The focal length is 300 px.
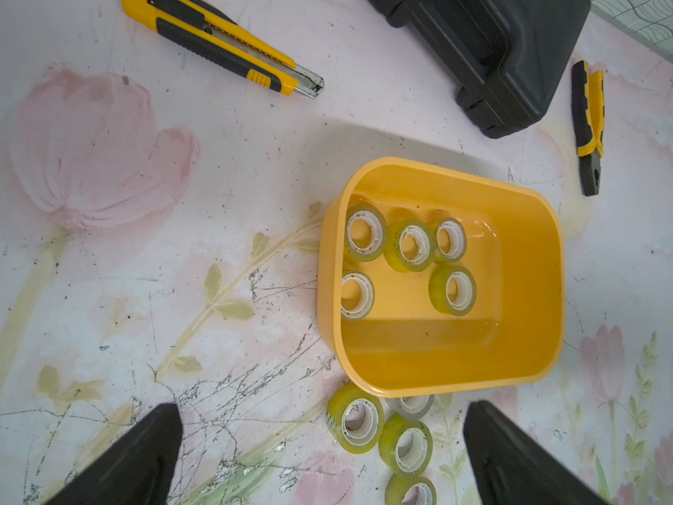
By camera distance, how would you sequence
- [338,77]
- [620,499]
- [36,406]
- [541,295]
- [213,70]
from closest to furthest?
1. [36,406]
2. [213,70]
3. [338,77]
4. [541,295]
5. [620,499]

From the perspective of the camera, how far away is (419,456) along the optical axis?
10.96 inches

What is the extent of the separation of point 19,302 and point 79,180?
8.1 centimetres

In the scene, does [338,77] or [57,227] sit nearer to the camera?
[57,227]

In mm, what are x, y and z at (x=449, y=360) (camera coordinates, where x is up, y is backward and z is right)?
(-98, -301, 109)

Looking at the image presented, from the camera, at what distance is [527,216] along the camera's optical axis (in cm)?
31.1

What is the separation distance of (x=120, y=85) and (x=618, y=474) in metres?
0.69

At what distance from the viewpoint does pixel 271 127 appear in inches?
10.00

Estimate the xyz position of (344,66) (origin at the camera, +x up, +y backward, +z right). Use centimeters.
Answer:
(16.5, -28.6, 0.7)

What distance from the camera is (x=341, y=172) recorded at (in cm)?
28.0

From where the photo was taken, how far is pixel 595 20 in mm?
462

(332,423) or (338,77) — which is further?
(338,77)

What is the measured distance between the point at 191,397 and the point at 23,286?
127 millimetres

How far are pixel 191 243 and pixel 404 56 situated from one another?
0.27m

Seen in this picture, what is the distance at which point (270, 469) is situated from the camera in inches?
9.42

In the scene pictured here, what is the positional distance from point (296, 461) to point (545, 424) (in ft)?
1.01

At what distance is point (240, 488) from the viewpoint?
23.0 cm

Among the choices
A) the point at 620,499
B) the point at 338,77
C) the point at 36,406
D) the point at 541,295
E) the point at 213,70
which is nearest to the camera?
the point at 36,406

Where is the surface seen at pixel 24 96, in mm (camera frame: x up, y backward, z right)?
(95, -188, -204)

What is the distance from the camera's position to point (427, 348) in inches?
12.08

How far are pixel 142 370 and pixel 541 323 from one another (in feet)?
1.16

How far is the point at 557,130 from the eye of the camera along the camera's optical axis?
412mm

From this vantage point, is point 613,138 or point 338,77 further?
point 613,138
